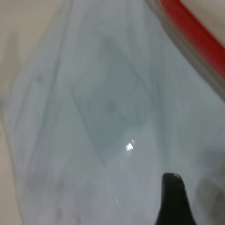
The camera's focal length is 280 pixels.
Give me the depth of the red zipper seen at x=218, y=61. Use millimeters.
166
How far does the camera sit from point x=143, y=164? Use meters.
0.184
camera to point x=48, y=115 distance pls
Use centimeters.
27.9
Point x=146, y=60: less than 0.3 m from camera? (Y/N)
Y
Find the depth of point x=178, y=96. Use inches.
7.0
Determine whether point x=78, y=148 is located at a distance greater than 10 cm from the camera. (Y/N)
Y
